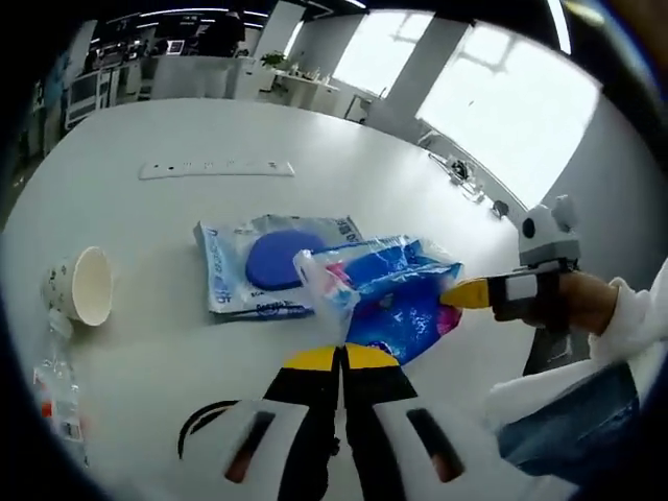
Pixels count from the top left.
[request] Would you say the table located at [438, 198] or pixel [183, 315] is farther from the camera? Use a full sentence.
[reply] In this photo, of the table located at [438, 198] and pixel [183, 315], the more distant one is the table located at [438, 198].
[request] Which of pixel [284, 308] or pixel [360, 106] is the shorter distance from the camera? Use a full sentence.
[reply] Weighing pixel [284, 308] against pixel [360, 106] for camera distance, the nearer is pixel [284, 308].
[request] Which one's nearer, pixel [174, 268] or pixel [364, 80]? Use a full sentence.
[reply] Looking at pixel [174, 268] and pixel [364, 80], the camera sits closer to pixel [174, 268].
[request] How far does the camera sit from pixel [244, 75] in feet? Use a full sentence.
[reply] In camera coordinates, pixel [244, 75] has a depth of 6.4 feet.
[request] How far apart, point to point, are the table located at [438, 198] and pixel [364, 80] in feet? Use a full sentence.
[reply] The actual distance between the table located at [438, 198] and pixel [364, 80] is close to 11.0 feet.
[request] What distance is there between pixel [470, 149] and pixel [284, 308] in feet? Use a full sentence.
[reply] The estimated distance from pixel [284, 308] to pixel [470, 149] is 8.1 feet.
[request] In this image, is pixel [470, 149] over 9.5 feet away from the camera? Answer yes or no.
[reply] No.
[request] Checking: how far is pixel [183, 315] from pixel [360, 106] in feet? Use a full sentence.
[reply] The actual distance between pixel [183, 315] and pixel [360, 106] is close to 9.9 feet.
